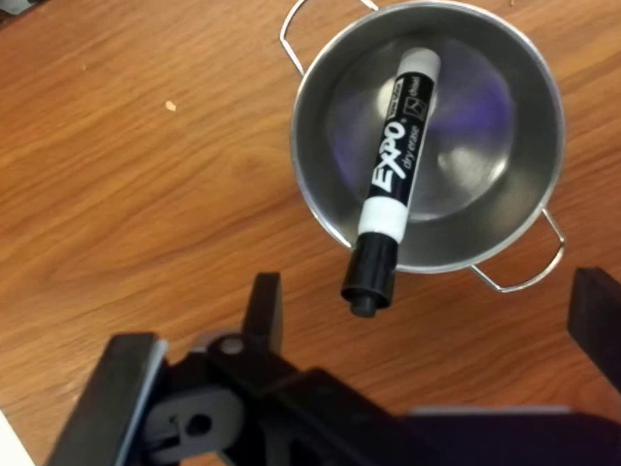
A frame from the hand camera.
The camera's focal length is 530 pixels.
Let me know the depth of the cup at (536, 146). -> The depth of the cup at (536, 146) is 0.200 meters.
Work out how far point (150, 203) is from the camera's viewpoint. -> From the viewpoint of this photo, point (150, 203) is 0.292 meters away.
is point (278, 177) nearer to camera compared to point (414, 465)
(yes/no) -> No.
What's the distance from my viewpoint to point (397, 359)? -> The estimated depth of point (397, 359) from the camera is 0.291 meters.
